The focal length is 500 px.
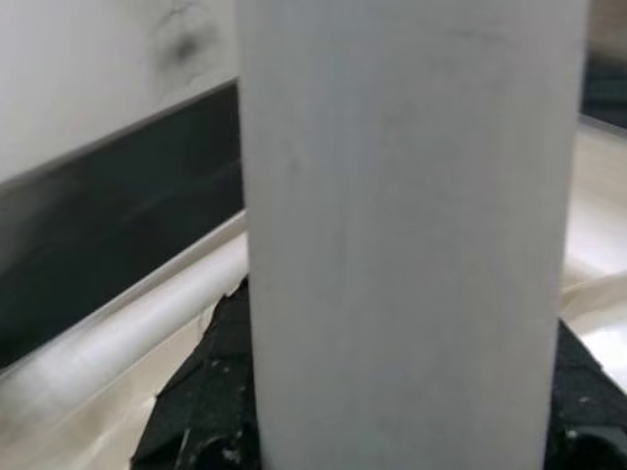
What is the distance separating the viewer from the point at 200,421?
6.1cm

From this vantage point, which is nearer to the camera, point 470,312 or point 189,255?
point 470,312

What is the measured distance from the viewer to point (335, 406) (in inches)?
2.16

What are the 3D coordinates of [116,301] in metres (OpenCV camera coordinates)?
(-0.133, 0.045, 0.341)

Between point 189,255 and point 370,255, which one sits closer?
point 370,255

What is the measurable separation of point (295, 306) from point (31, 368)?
0.980ft

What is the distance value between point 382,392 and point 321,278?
14 millimetres

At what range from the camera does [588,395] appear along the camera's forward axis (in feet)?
0.209

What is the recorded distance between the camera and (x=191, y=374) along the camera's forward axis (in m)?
0.068

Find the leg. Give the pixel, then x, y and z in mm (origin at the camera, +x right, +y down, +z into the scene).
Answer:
(409,221), at (10, -1, 51)

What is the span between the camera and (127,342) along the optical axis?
0.318 meters

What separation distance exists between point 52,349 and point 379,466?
0.998 ft

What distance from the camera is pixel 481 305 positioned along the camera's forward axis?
53 mm

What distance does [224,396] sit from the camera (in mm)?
64

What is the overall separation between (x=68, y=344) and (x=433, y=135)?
314 millimetres

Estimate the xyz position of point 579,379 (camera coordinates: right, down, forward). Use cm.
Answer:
(3.6, 1.9, 6.6)

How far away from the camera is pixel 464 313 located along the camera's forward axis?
0.053 meters
